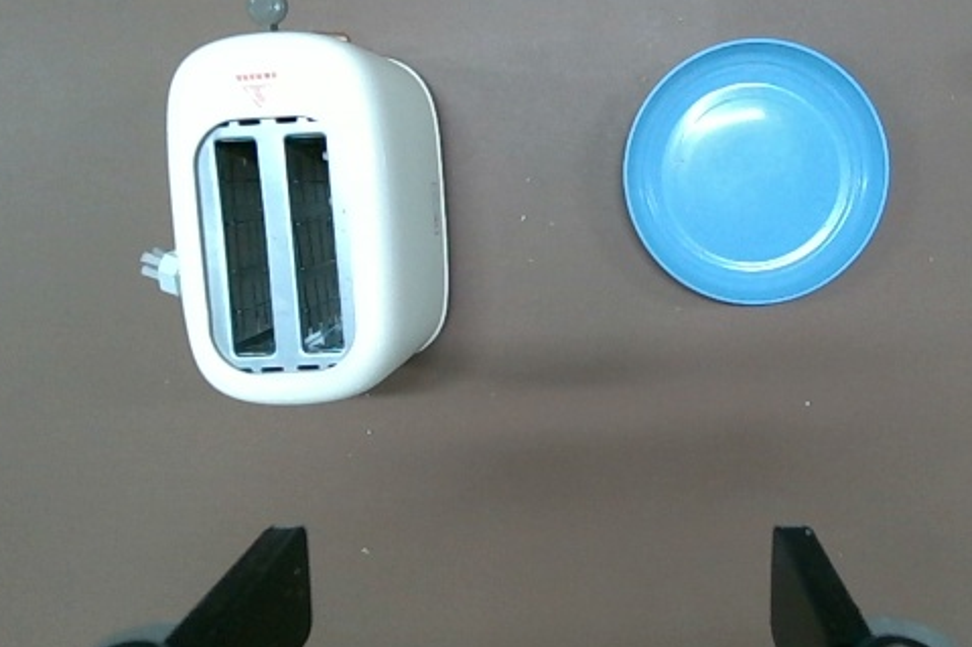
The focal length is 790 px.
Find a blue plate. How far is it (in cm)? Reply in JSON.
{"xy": [755, 167], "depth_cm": 60.1}
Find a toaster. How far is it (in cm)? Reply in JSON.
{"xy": [305, 268], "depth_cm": 48.4}
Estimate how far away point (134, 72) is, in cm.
61.0
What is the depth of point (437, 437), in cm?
63.4
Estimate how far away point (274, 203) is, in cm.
45.6
